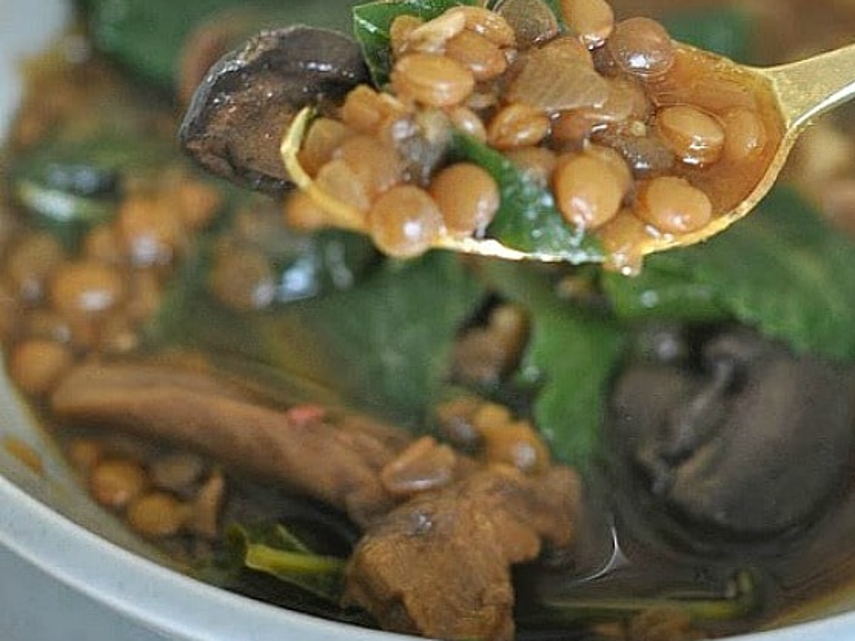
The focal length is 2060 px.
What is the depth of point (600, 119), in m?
0.168
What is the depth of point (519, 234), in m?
0.169
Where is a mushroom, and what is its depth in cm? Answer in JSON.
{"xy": [741, 433], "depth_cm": 19.7}
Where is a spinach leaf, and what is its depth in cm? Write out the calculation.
Position in the image: (338, 333)
Endpoints: (150, 330), (455, 333)
Apparent size = √((455 − 150)² + (333 − 330)²) = 305 px
True size ≈ 3.1 cm
Depth = focal length × true size / apparent size = 2060 × 3.1 / 305 = 20.9 cm
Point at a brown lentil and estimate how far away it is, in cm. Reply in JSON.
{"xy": [432, 80], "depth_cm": 16.2}
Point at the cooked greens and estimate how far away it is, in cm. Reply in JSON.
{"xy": [777, 282], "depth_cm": 20.8}
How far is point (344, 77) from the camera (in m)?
0.172
